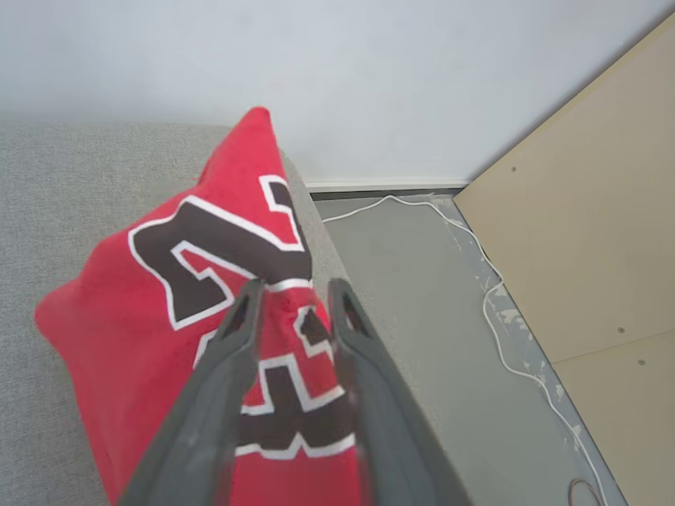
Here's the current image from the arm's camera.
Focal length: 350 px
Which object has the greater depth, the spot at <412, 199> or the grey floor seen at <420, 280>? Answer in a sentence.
Of the spot at <412, 199> and the grey floor seen at <420, 280>, the one sitting further away is the spot at <412, 199>.
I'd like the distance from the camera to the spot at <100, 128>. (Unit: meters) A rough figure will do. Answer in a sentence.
From where the picture was taken, the spot at <100, 128> is about 0.34 m away.
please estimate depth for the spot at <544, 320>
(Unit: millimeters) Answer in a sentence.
In camera coordinates, the spot at <544, 320> has a depth of 941 mm.
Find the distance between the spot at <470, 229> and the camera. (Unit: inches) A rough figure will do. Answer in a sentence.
The spot at <470, 229> lies at roughly 41 in from the camera.
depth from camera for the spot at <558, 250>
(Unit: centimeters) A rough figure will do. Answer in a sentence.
From the viewpoint of this photo, the spot at <558, 250> is 90 cm away.
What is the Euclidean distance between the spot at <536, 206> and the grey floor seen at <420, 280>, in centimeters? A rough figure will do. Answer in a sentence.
The distance separating the spot at <536, 206> and the grey floor seen at <420, 280> is roughly 37 cm.
